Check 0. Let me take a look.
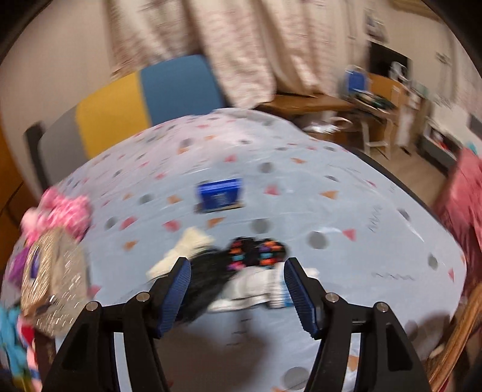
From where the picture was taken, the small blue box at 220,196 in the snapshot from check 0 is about 30 cm away.
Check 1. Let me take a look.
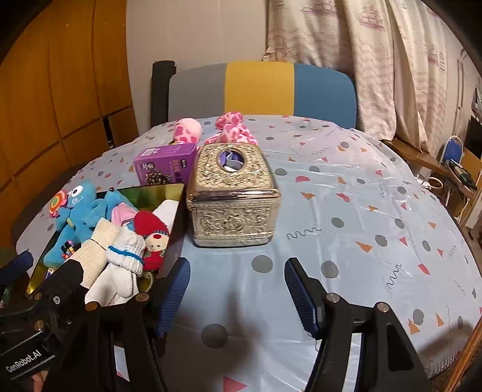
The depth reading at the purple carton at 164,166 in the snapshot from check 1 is 31 cm.
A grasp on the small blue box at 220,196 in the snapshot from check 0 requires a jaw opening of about 7 cm.
